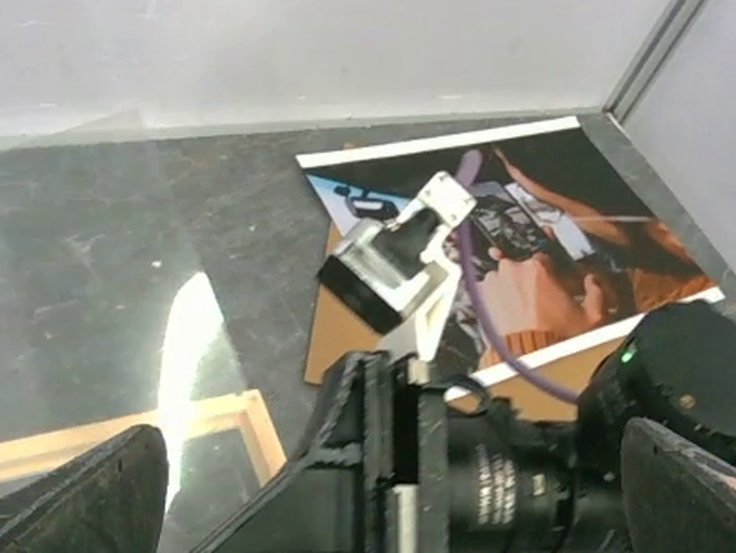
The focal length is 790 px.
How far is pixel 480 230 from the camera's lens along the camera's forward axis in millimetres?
816

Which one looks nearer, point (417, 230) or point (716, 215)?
point (417, 230)

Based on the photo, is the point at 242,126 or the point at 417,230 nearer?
the point at 417,230

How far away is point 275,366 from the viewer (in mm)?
643

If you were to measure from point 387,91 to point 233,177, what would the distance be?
0.729 ft

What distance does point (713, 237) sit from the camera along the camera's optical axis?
0.953m

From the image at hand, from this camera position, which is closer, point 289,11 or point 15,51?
point 15,51

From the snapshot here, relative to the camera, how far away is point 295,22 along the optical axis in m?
0.773

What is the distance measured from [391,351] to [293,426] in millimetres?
334

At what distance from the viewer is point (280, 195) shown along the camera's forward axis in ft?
2.524

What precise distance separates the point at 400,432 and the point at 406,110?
2.182 feet

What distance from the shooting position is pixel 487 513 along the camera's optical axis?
0.285 meters

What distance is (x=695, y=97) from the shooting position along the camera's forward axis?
97.6cm

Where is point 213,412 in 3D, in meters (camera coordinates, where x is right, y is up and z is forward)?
(-0.117, -0.104, 0.599)

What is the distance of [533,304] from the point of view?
76.7cm

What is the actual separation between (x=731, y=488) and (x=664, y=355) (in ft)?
0.528

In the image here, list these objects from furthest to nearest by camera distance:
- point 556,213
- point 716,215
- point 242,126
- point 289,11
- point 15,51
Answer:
point 716,215, point 556,213, point 242,126, point 289,11, point 15,51

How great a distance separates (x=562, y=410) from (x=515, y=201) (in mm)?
262

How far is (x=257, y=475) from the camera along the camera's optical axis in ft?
1.894

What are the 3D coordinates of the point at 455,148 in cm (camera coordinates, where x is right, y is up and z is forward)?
(9.8, 14.1, 89.0)

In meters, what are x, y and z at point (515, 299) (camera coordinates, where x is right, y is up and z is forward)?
(0.144, -0.023, 0.765)

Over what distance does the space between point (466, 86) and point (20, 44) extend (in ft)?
1.562

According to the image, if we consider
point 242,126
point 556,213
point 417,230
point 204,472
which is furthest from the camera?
point 556,213
